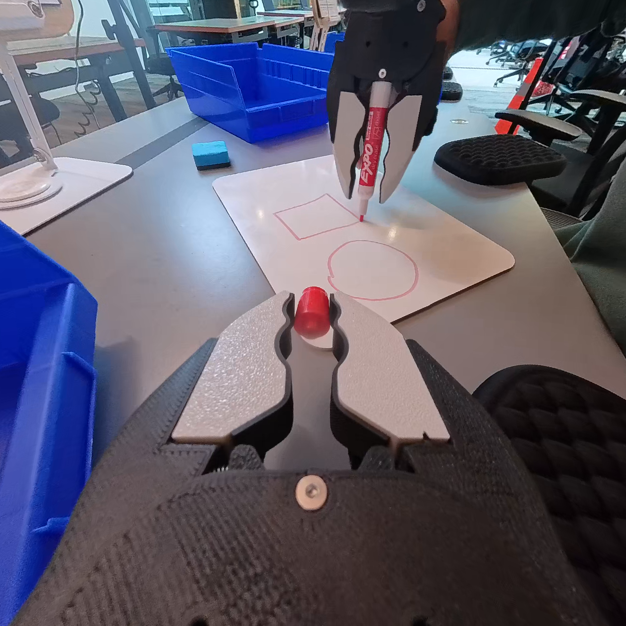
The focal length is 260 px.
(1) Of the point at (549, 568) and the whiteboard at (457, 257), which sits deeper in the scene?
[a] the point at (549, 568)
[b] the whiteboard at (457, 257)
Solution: [b]
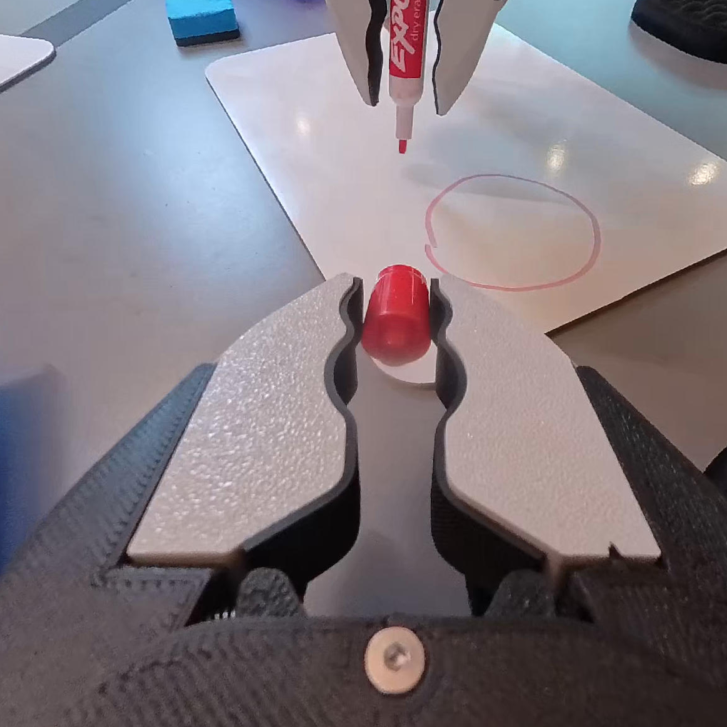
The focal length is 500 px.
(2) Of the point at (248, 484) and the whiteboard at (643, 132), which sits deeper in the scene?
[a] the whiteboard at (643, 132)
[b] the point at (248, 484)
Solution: [a]
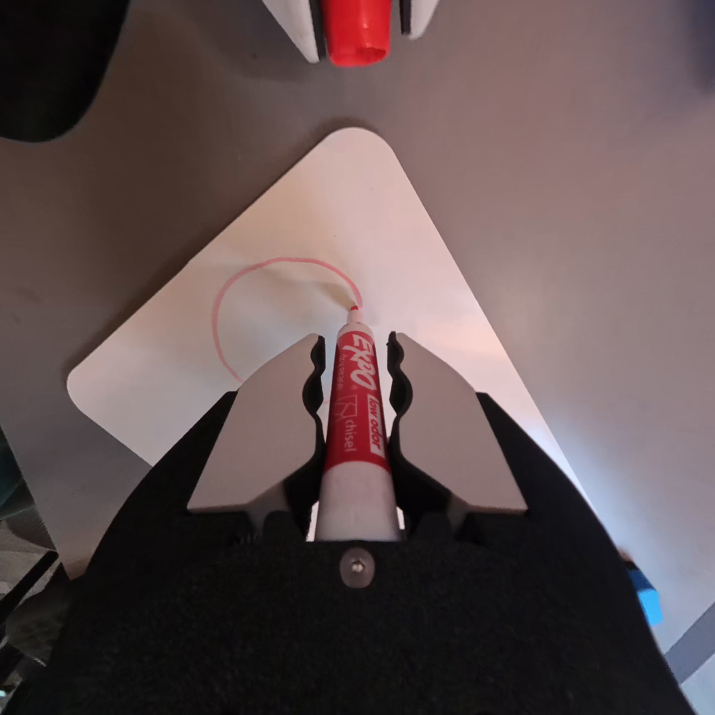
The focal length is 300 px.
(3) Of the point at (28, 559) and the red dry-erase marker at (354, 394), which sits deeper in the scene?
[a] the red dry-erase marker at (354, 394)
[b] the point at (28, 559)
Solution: [b]
